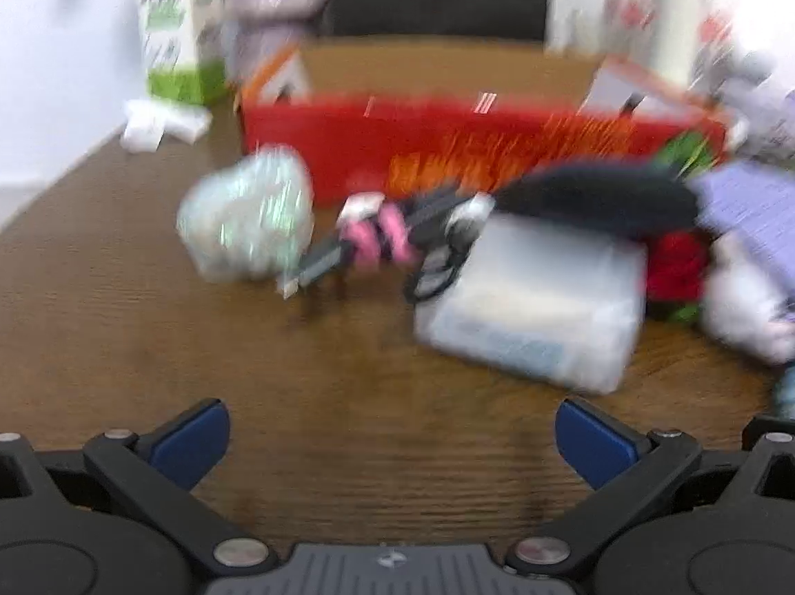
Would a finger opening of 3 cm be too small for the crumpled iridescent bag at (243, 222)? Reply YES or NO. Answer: YES.
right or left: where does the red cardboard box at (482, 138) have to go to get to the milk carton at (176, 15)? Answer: Left.
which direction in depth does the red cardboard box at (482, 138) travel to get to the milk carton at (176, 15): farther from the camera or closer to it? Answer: Farther.
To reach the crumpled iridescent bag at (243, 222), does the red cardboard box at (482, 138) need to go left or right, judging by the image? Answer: Left.
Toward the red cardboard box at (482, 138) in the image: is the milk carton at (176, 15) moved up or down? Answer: Down.
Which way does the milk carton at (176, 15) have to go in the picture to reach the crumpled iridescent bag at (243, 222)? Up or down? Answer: Down.
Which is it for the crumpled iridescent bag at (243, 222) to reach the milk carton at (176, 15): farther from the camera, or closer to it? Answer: Farther.
